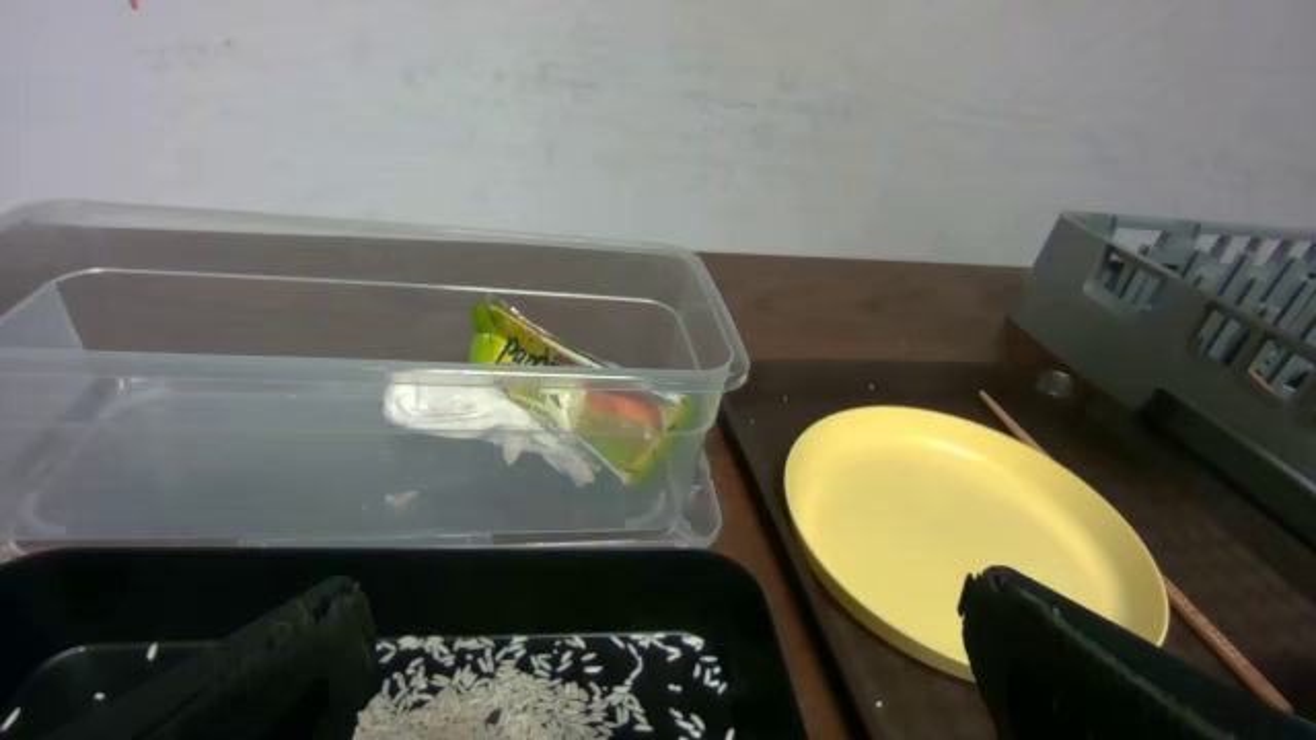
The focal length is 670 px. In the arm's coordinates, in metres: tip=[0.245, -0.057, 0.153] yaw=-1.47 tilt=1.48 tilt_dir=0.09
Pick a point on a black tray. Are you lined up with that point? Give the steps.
Black tray: at (97, 603)
Where the gripper would land if lowered straight down: below the picture
Offset right in the picture ≈ -0.177 m
Offset up in the picture ≈ 0.090 m
Picture right, in the arm's axes = (cos(yaw), sin(yaw)) = (cos(-1.47), sin(-1.47)) = (0.101, -0.995)
Picture up, in the arm's axes = (-sin(yaw), cos(yaw)) = (0.995, 0.101)
Move = offset right * picture right + offset up * picture up = -0.177 * (0.101, -0.995) + 0.090 * (0.995, 0.101) = (0.072, 0.185) m
Goal = tip + move = (0.245, -0.057) + (0.072, 0.185) = (0.317, 0.128) m
Distance to move = sqrt(0.072^2 + 0.185^2) = 0.199 m
Lined up (within 0.02 m)? 0.199 >= 0.02, so no
